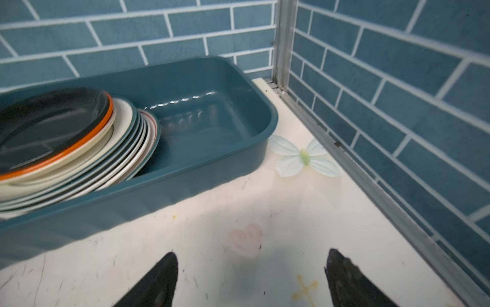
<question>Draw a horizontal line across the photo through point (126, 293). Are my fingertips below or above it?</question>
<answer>above</answer>
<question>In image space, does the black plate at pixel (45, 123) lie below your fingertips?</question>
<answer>no</answer>
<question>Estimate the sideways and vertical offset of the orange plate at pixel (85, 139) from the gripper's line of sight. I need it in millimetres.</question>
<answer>left 178 and up 22</answer>
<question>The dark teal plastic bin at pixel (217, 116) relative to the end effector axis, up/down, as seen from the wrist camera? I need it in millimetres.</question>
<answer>up 13</answer>
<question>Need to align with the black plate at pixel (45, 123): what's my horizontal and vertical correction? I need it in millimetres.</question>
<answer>left 267 and up 26</answer>
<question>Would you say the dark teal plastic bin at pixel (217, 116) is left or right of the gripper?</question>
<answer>left</answer>
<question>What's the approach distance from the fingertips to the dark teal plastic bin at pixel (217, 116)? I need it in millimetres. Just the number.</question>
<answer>251</answer>
